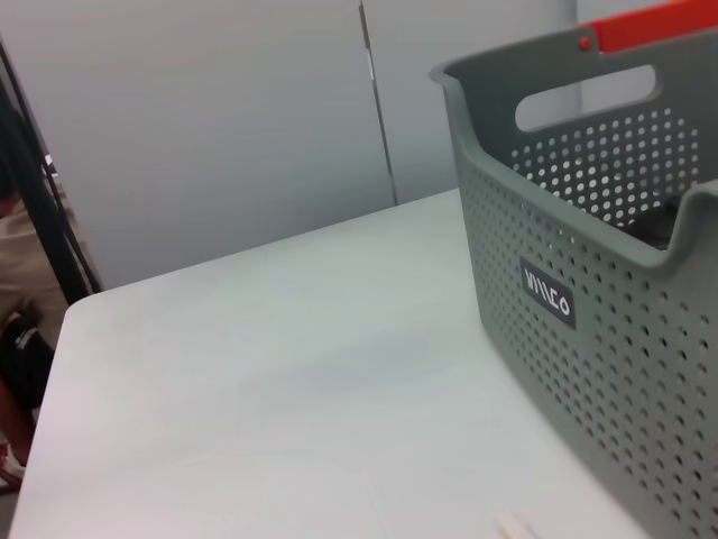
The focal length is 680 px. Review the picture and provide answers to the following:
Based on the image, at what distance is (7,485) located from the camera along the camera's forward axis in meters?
1.521

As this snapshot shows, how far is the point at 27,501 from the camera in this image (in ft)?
1.457

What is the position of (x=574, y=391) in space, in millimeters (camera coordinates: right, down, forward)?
(106, 60, 347)

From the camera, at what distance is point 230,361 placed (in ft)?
1.798

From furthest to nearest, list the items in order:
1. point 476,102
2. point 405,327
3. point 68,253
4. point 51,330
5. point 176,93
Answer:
1. point 51,330
2. point 68,253
3. point 176,93
4. point 405,327
5. point 476,102

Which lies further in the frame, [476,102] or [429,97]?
[429,97]

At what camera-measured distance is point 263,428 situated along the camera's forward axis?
1.524 ft

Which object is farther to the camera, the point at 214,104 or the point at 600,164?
the point at 214,104

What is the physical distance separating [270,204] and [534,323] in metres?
0.526

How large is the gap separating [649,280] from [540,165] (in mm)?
261

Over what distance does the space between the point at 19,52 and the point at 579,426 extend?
0.684 metres

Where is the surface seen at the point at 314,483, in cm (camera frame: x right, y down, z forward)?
(-3.0, 12.6, 40.8)

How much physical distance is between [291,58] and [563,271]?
54.2cm

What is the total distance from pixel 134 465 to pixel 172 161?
0.440 meters

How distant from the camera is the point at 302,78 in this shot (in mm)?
783

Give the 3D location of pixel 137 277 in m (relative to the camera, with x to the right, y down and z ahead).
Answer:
(-0.290, 0.007, 0.870)

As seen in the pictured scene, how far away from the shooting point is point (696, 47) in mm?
488

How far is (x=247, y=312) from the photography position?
0.617 metres

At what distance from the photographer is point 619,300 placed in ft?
0.922

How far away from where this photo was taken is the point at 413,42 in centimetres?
78.5

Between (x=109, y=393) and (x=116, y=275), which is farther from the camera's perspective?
(x=116, y=275)

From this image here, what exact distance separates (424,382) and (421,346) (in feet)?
0.144

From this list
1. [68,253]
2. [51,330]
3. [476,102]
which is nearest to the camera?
[476,102]
